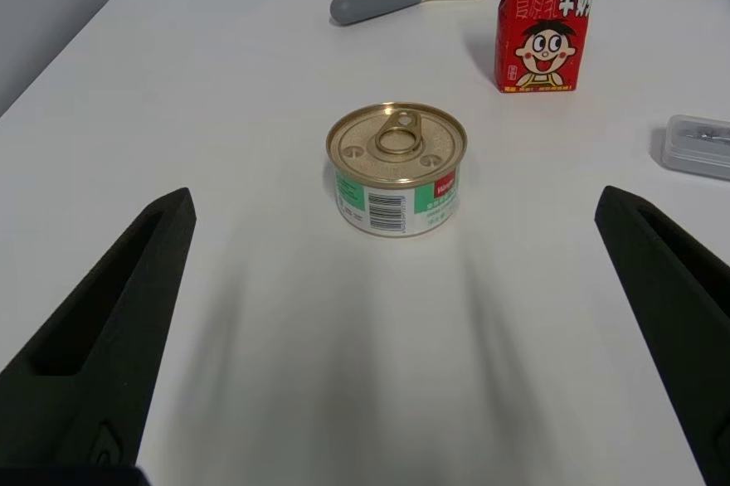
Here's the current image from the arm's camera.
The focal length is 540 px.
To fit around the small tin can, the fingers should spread 5.8 centimeters.
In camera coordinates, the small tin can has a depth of 24.0 centimeters.
